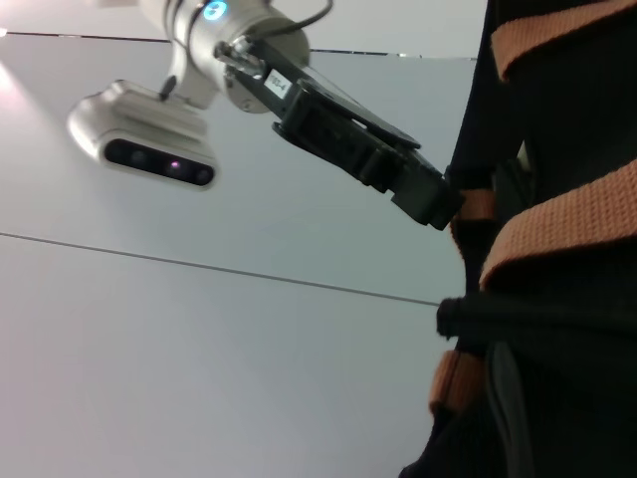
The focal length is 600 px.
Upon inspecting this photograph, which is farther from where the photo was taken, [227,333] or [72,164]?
[72,164]

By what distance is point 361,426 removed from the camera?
1.911 ft

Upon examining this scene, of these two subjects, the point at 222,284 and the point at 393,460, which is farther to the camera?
the point at 222,284

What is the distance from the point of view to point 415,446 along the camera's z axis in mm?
566

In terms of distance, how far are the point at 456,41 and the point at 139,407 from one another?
597 millimetres

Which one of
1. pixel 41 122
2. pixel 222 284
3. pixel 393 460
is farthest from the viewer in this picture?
pixel 41 122

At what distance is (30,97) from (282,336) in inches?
21.56

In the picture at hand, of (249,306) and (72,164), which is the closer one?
(249,306)

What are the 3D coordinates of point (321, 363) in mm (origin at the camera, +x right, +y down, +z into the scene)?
(11, 125, 620)

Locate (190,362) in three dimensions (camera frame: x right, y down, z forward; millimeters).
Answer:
(-127, 128, 639)

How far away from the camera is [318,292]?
66.4cm

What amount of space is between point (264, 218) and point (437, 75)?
0.307 meters

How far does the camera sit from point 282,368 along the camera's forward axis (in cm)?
62.3

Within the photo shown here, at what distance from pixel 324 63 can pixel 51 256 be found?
1.446ft

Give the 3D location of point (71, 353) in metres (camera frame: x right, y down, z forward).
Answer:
(-0.260, 0.121, 0.661)

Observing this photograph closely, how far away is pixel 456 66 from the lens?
31.99 inches

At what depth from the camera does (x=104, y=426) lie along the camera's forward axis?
24.09 inches

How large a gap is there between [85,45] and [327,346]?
2.057 ft

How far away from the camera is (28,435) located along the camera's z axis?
61.6 centimetres

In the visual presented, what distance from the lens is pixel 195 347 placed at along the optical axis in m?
0.648

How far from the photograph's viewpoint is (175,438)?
1.960 feet

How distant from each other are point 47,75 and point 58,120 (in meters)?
0.102

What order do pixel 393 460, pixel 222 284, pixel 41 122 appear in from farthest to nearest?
pixel 41 122 > pixel 222 284 > pixel 393 460
